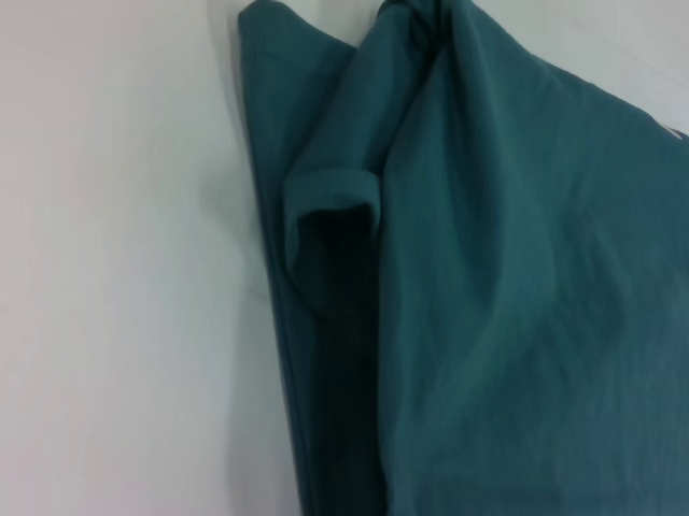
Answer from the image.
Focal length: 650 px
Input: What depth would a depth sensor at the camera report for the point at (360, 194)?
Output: around 215 mm
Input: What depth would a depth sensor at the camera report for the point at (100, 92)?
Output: around 207 mm
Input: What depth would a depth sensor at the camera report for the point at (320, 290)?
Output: around 220 mm
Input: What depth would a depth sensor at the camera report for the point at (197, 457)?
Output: around 182 mm
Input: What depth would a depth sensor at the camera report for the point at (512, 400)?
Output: around 258 mm
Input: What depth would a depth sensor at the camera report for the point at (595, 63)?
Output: around 449 mm
